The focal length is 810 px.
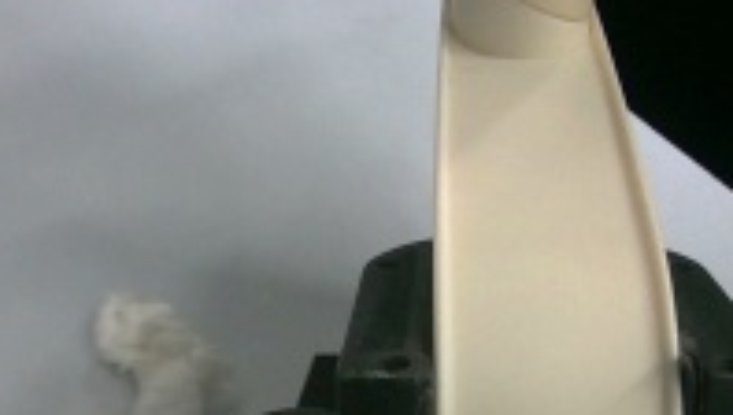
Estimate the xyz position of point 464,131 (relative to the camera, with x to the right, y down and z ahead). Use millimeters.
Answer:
(13, -10, 107)

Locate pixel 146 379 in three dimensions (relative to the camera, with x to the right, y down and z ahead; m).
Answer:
(-0.051, 0.041, 0.192)

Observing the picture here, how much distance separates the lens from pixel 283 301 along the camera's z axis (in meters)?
0.228

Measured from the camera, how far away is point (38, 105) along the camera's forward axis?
24.5 cm

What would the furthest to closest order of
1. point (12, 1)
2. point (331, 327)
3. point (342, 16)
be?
point (342, 16) > point (12, 1) > point (331, 327)

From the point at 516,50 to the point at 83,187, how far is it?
0.146 m

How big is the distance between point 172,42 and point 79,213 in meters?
0.094

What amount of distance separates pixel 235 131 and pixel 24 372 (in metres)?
0.116

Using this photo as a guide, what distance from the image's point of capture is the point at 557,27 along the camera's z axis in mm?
121

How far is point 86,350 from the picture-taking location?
0.630 feet

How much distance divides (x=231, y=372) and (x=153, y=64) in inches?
4.86

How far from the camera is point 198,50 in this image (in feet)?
0.983

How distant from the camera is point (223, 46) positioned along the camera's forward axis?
1.010 ft

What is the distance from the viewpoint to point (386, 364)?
80mm

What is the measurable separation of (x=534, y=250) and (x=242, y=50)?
241mm

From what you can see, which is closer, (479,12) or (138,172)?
(479,12)

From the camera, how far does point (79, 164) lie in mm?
235

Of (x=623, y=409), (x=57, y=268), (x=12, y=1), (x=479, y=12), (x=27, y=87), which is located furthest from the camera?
(x=12, y=1)

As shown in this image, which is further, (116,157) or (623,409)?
(116,157)

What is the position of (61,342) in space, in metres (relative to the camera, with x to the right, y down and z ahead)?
(-0.070, 0.031, 0.191)

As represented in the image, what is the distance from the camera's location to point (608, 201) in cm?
9.3

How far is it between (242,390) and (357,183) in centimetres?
10.2

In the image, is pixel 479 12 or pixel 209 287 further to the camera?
pixel 209 287
